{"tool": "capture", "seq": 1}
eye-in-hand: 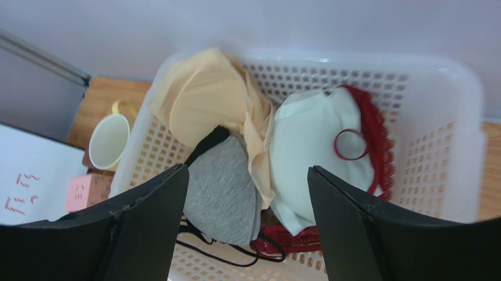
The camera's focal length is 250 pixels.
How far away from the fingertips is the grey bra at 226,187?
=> 14.2 cm
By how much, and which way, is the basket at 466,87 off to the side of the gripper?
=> 17.5 cm right
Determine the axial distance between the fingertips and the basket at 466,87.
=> 7.7 cm
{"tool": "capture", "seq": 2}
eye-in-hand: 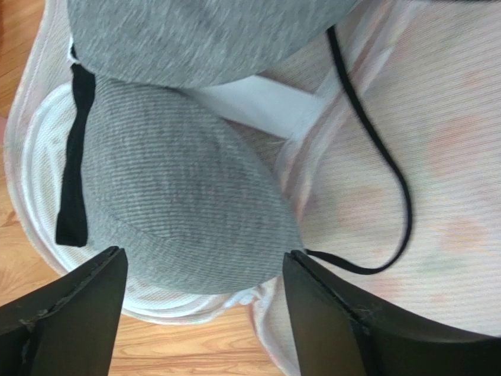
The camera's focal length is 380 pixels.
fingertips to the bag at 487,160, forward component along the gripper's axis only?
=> 4.8 cm
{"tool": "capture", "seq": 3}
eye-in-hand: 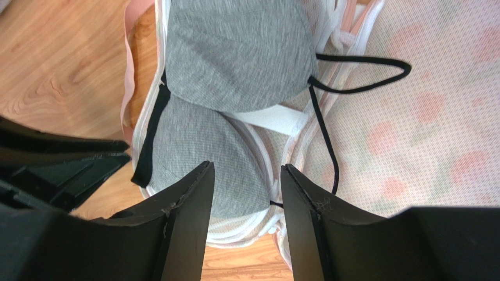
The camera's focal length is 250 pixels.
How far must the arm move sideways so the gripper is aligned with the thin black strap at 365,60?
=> 9.3 cm right
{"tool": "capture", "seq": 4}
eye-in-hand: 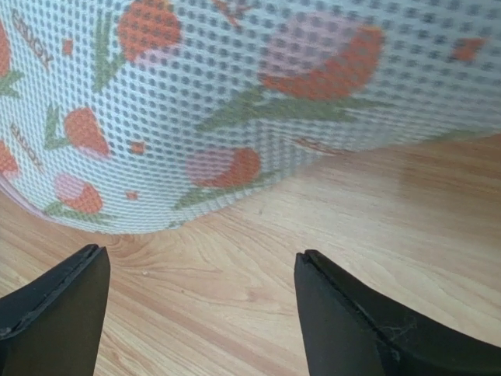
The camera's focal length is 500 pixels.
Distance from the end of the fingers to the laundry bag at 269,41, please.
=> 6.6 cm
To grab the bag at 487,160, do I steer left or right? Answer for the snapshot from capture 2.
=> right
